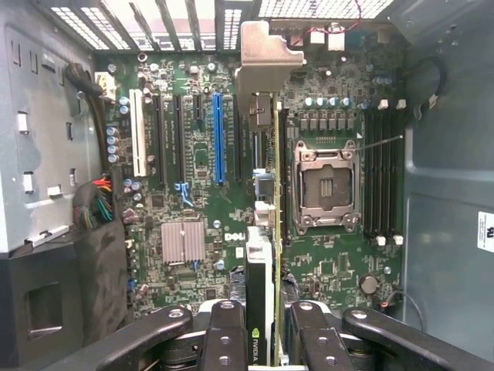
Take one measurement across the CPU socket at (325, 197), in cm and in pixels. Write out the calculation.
Actual size ≈ 8.4 cm
Endpoints: (325, 149), (326, 226)
Size in pixels = √((326 − 325)² + (226 − 149)²) = 77 px
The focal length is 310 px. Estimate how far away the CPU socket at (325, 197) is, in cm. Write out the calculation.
Distance from the camera = focal length × actual size ÷ size in pixels = 310 × 8.4 ÷ 77 = 33.8 cm
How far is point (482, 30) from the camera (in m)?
0.235
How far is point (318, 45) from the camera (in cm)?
29.9
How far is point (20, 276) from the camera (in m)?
0.176
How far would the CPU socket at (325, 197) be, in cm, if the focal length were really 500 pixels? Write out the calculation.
Distance from the camera = focal length × actual size ÷ size in pixels = 500 × 8.4 ÷ 77 = 54.5 cm
